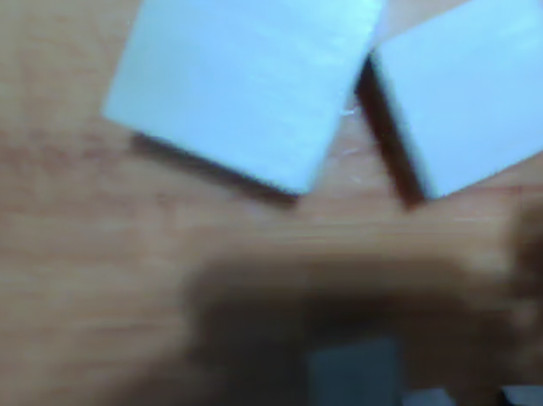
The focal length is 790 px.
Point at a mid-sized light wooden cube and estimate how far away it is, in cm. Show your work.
Position in the image: (249, 42)
Edge pixels: (139, 14), (349, 96)
Apparent size = sqrt((349 - 139)^2 + (96 - 14)^2) = 225 px
Actual size ≈ 6.0 cm
Distance = focal length * actual size / apparent size = 790 * 6.0 / 225 = 21.1 cm
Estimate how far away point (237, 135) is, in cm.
21.7
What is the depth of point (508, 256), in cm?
28.6
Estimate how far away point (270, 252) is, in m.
0.281
